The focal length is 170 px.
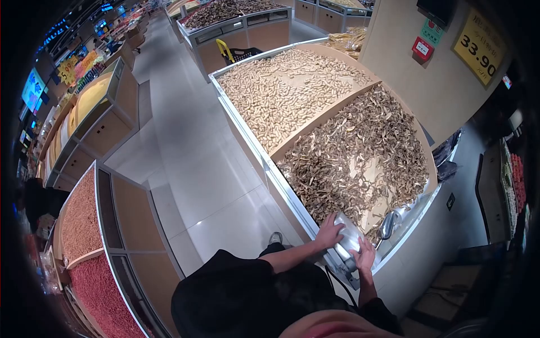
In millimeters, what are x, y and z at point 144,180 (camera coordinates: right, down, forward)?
(-1613, 188, 1665)

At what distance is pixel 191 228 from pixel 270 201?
828mm

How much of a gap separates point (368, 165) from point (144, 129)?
2.814 metres

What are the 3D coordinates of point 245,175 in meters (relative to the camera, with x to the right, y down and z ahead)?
(-0.291, 0.105, 1.684)

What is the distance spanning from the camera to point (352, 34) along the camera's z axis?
122.5 cm

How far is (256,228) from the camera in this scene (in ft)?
4.750

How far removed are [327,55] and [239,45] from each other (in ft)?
5.474

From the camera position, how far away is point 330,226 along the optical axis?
23.07 inches

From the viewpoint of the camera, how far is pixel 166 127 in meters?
2.055

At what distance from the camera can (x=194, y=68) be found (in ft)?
8.909

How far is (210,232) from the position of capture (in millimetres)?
1430

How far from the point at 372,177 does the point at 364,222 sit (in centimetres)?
21.1

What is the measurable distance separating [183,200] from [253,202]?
763 mm

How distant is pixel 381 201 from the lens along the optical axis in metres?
0.694

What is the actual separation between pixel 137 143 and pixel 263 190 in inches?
80.10

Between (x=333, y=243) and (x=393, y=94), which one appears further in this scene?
(x=393, y=94)

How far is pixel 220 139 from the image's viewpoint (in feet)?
6.283

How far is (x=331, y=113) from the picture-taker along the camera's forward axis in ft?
2.534

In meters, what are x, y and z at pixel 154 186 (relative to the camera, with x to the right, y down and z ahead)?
(-1.421, 0.251, 1.647)
